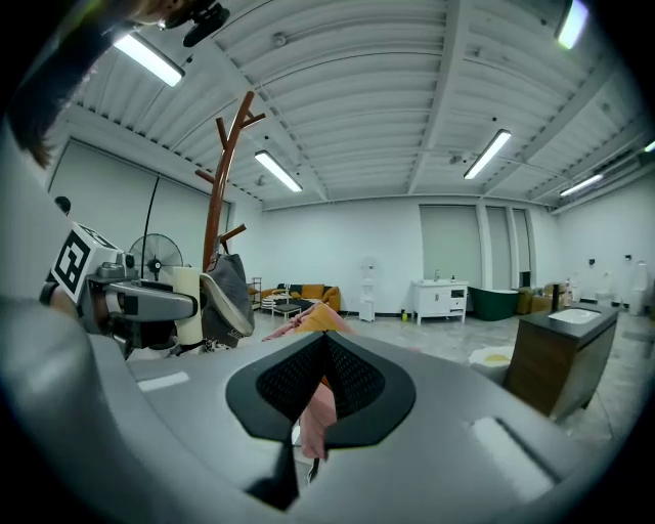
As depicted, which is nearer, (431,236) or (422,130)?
(422,130)

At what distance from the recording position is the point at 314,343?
89 millimetres

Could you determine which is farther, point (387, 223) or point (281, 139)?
point (387, 223)

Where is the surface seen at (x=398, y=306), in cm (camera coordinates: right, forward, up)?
(145.4, 292.4, -102.9)

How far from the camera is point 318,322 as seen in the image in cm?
60.0

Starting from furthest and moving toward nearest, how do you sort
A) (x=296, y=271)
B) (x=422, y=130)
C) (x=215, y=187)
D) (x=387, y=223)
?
(x=296, y=271) > (x=387, y=223) > (x=422, y=130) > (x=215, y=187)

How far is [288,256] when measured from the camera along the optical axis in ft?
12.242

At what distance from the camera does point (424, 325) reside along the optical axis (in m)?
2.351

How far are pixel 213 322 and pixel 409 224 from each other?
11.508ft

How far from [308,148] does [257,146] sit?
78.3 centimetres

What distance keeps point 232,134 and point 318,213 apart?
334.1 centimetres

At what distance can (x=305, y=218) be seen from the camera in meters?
3.717

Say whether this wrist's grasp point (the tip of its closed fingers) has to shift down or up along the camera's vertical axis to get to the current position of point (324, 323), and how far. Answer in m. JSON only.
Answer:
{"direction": "down", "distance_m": 0.232}

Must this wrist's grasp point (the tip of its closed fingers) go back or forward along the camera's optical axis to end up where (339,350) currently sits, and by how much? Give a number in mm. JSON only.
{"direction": "back", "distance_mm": 26}

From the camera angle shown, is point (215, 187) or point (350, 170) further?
point (350, 170)

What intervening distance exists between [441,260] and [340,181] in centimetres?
269.2

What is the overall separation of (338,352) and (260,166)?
3150mm

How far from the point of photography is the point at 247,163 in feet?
7.567

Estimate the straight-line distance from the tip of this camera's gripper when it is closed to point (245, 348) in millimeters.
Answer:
53

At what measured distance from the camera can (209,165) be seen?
86.28 inches

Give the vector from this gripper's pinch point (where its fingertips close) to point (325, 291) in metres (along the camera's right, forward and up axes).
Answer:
(-0.029, 3.163, -0.696)

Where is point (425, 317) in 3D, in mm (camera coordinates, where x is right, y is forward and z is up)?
(1965, 2695, -1239)

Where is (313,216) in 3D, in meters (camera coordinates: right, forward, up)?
(-0.337, 3.660, 0.966)

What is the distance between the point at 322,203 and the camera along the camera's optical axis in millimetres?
3637

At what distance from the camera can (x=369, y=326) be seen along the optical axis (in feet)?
8.366

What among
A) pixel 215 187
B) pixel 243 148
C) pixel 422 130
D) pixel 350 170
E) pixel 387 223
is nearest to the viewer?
pixel 215 187

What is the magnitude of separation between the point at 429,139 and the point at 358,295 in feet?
9.617
